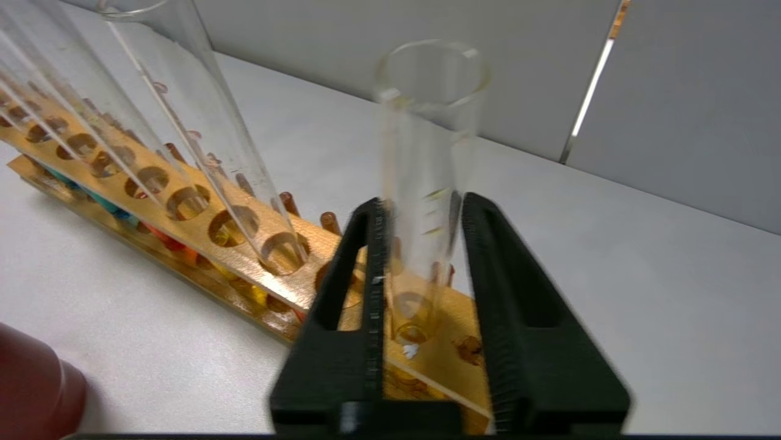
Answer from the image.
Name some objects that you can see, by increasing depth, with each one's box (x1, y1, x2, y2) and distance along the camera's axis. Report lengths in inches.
wooden test tube rack: [0, 122, 491, 434]; 5.3 in
red cup: [0, 323, 86, 440]; 7.3 in

